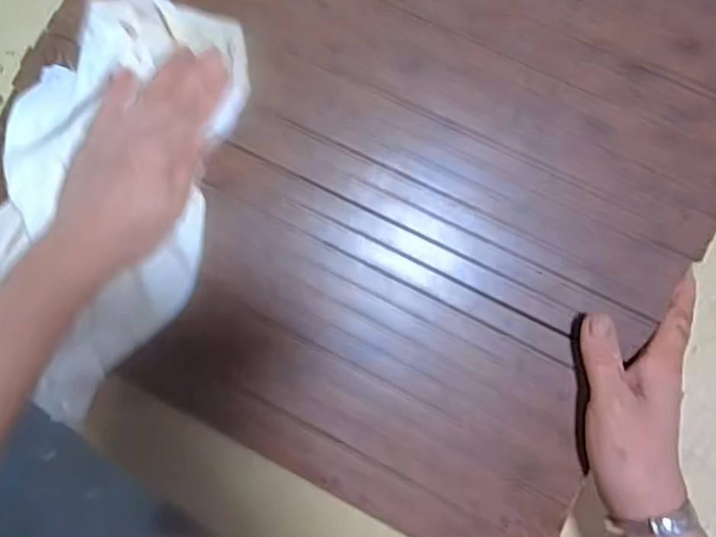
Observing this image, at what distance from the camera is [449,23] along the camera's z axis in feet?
1.348

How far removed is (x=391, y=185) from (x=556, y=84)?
0.133m

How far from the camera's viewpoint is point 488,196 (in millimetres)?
416

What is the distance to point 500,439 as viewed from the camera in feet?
1.369

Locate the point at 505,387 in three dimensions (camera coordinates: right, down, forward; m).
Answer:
(0.092, 0.073, 0.418)

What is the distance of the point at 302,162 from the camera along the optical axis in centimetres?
40.5

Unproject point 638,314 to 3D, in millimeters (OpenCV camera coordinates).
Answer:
(175, 25, 416)

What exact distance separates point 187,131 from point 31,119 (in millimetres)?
103

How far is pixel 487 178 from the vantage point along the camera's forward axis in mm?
414

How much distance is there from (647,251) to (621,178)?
50 millimetres

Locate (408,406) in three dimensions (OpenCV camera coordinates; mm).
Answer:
(30, 87, 417)

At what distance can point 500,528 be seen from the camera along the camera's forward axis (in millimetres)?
415

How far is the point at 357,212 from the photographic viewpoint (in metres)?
0.410

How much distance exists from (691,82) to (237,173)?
31.0 centimetres

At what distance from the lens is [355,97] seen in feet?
1.325

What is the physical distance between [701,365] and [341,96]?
12.83 inches

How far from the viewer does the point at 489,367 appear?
1.373 ft

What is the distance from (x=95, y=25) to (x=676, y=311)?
424 mm
